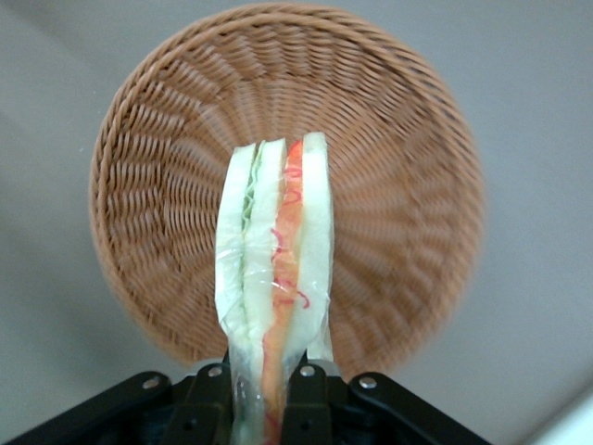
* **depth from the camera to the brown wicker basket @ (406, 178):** 29 cm
